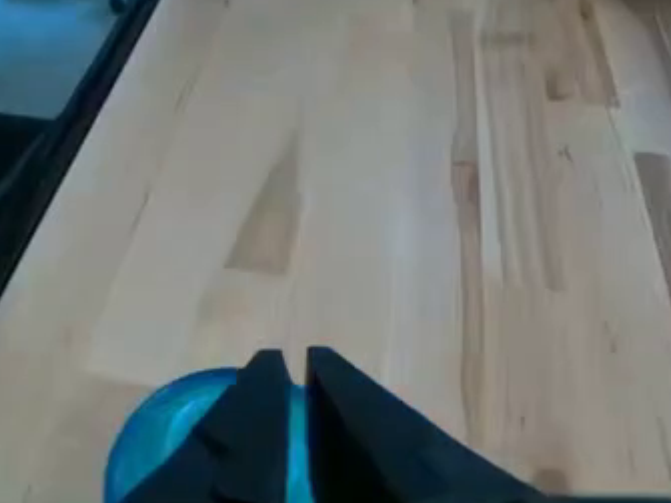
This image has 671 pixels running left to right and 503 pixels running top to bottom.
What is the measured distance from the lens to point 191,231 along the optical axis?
333mm

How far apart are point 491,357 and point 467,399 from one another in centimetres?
2.6

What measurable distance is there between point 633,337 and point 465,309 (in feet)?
0.248

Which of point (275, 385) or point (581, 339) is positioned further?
point (581, 339)

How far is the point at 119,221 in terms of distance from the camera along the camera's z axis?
0.331 meters

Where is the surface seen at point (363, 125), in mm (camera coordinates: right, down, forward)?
(15, -76, 402)

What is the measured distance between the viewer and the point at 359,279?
0.325 meters

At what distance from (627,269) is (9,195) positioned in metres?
0.316

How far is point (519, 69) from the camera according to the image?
453 mm

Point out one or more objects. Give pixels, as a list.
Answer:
- blue vase [179,435]

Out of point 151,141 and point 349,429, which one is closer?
point 349,429

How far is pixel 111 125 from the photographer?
38.0 centimetres

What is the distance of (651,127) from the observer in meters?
0.425

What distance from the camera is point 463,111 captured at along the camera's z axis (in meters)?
0.419

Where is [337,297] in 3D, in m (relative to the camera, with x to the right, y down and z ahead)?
(0.000, 0.022, 0.316)

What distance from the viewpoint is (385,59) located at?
449mm

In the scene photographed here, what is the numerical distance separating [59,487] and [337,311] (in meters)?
0.145

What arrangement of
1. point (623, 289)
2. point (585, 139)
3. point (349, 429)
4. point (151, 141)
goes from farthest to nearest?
point (585, 139) → point (151, 141) → point (623, 289) → point (349, 429)
